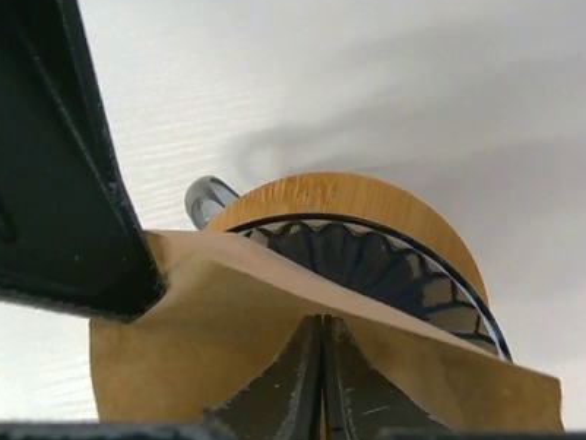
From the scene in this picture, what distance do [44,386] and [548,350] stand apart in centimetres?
28.2

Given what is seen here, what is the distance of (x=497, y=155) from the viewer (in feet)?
0.97

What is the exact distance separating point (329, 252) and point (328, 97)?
16.1 cm

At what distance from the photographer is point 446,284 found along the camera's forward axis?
15.7 cm

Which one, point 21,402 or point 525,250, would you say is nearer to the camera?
point 525,250

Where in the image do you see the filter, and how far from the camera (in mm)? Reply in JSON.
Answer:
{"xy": [196, 341], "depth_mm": 124}

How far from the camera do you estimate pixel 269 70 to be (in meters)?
0.30

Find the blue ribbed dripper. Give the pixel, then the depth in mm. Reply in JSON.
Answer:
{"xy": [371, 268], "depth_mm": 159}

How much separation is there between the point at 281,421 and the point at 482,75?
25.8 cm

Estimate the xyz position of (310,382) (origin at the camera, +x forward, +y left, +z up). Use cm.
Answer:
(9.6, -0.3, -2.8)

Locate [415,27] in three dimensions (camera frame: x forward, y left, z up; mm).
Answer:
(296, -63, 98)

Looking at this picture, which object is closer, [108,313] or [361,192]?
[108,313]

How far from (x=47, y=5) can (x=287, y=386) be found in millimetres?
71

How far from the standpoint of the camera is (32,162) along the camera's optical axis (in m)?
0.10

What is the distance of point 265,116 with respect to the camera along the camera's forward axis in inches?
12.04

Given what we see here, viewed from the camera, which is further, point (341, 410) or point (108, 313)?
point (108, 313)

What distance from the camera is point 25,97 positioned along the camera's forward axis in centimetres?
10.0

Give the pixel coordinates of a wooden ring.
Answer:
[349,192]

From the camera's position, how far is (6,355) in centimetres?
32.7

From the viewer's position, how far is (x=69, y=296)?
108mm
